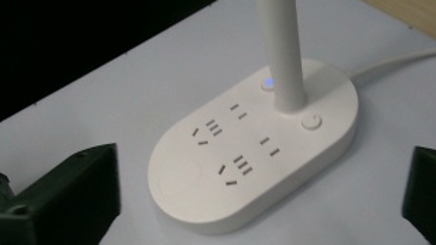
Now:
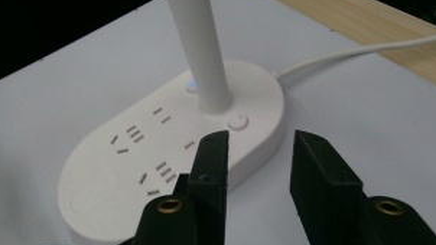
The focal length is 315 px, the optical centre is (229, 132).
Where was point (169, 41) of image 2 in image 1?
[242, 37]
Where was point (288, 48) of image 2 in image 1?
[362, 46]
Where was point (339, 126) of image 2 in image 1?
[415, 129]
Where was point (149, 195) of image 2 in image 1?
[227, 185]
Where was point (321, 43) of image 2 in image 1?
[398, 42]
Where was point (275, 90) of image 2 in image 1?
[349, 91]
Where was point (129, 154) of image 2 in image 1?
[209, 146]
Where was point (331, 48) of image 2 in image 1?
[409, 46]
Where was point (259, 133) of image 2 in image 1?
[332, 133]
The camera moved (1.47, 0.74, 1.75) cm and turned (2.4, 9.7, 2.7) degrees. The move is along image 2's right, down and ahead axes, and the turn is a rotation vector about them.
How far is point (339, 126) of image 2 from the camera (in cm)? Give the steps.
Same point in image 1: (415, 129)
Lens distortion: small
Corrected for the turn = (415, 129) rotated by (-2.4, -9.7, -2.7) degrees = (349, 135)
Parallax in x = 349 − 339 = 10 px
Pixels from centre = 349 − 229 = 120 px
Depth = (focal length × move right − pixels from centre × move ahead) ÷ parallax = (315 × 1.47 − 120 × 1.75) ÷ 10 = (463.05 − 210) ÷ 10 = 253.05 ÷ 10 = 25.3 cm
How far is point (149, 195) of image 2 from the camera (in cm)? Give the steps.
Same point in image 1: (227, 185)
Lens distortion: small
Corrected for the turn = (227, 185) rotated by (-2.4, -9.7, -2.7) degrees = (176, 201)
Parallax in x = 176 − 149 = 27 px
Pixels from centre = 176 − 229 = -53 px
Depth = (focal length × move right − pixels from centre × move ahead) ÷ parallax = (315 × 1.47 − (-53) × 1.75) ÷ 27 = (463.05 − (-92.75)) ÷ 27 = 555.8 ÷ 27 = 20.6 cm
